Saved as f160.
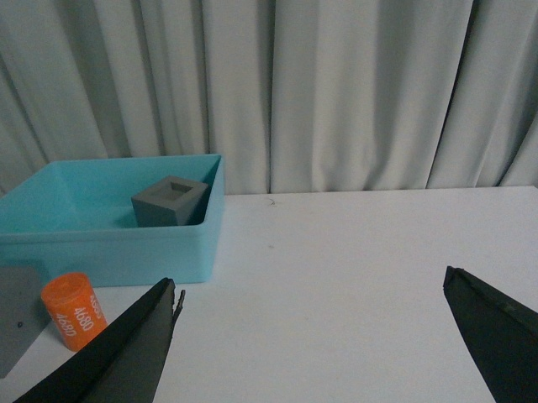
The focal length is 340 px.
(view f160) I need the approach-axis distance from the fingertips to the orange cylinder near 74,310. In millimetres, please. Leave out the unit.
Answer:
172
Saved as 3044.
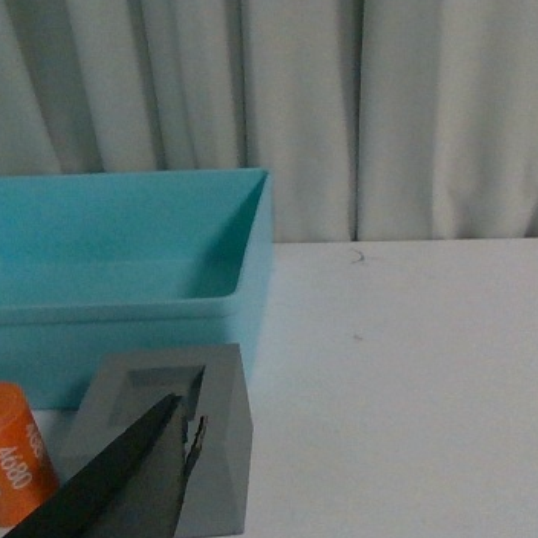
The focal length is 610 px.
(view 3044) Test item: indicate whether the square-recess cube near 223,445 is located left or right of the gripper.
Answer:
left
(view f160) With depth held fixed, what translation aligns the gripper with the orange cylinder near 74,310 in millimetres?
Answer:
left 216, down 202
